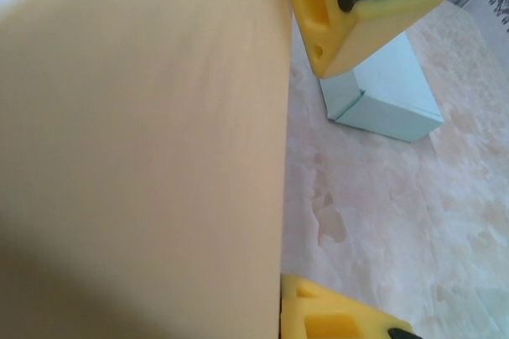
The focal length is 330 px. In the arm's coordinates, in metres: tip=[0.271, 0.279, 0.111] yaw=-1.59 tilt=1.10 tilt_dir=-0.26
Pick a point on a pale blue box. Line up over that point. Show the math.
Pale blue box: at (381, 99)
Where the gripper would land: (185, 338)
Offset right in the image ≈ 0.131 m
Offset up in the image ≈ 0.185 m
Image right, in the arm's axes = (cos(yaw), sin(yaw)) = (cos(-1.59), sin(-1.59)) = (-0.019, -1.000)
Image up, in the arm's axes = (-sin(yaw), cos(yaw)) = (1.000, -0.019)
Move = offset right × image right + offset up × image up = 0.131 × (-0.019, -1.000) + 0.185 × (1.000, -0.019) = (0.183, -0.135) m
Target = tip + move = (0.271, 0.279) + (0.183, -0.135) = (0.454, 0.144) m
Length of the move = √(0.183² + (-0.135)²) = 0.227 m
Lined up before moving (within 0.02 m)? 0.227 ≥ 0.02, so no
